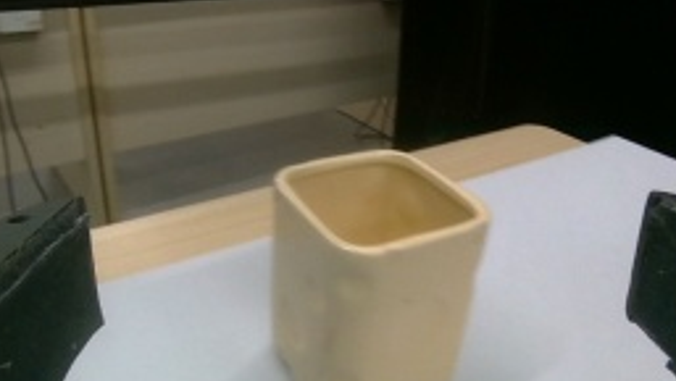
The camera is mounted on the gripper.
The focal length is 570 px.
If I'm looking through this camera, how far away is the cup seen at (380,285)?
23.3 centimeters
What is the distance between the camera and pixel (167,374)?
30.0 centimeters
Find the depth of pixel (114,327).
32.7 centimeters
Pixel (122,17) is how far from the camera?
135.1 centimeters
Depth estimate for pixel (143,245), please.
43.1 centimeters
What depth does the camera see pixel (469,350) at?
33.6 centimeters
